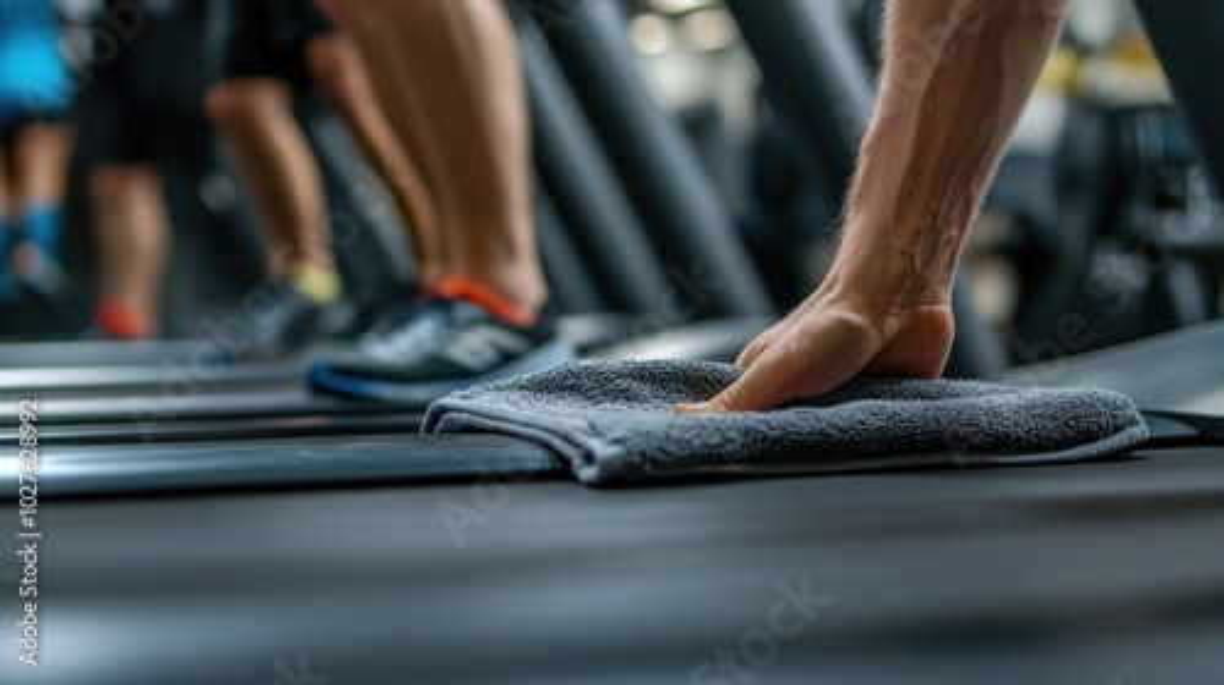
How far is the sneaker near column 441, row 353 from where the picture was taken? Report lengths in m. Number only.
1.904
